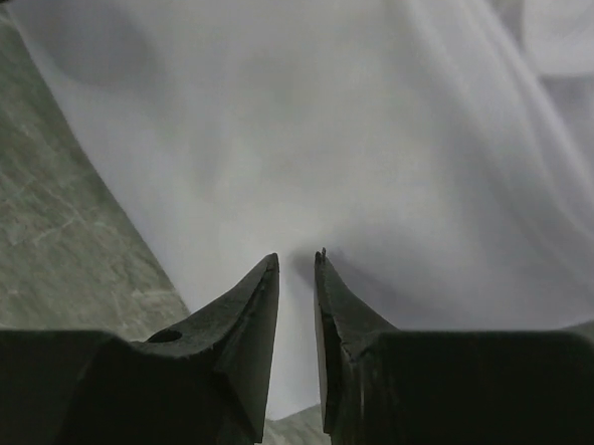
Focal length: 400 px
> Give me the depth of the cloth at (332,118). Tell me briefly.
0.133 meters or so.
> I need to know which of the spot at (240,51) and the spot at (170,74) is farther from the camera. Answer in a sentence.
The spot at (170,74) sits farther back.
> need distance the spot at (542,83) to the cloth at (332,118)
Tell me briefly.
0.062 meters
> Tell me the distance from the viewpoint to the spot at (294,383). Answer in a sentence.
The depth is 0.197 meters.
